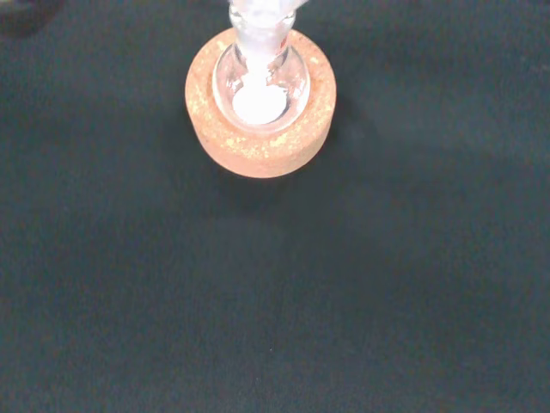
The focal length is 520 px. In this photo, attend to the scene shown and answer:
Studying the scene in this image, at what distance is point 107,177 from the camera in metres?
0.29

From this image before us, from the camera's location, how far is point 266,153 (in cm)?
26.5

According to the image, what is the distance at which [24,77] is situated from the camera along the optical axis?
0.30 m

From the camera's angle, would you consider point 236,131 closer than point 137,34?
Yes

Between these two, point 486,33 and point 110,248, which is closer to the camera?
point 110,248

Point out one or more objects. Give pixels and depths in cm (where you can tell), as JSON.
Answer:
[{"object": "small round-bottom flask", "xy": [260, 82], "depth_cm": 25.7}, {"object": "cork ring", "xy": [258, 146]}]

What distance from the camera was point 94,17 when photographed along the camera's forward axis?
315 mm

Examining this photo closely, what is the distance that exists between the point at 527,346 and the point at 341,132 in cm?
14.8

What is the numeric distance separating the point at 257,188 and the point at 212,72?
0.216ft

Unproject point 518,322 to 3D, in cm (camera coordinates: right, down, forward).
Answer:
(12.4, 5.9, 27.3)

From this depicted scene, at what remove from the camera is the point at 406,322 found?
272 mm

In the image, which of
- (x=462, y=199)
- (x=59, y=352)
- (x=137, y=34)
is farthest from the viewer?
(x=137, y=34)

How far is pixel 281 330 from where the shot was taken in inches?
10.62

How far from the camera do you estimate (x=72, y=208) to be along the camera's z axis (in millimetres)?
284

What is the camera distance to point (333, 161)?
295mm

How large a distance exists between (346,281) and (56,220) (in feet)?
0.52

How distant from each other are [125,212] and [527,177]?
22.2cm

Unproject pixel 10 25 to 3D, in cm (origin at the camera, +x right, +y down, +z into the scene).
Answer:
(-15.7, -10.7, 31.2)
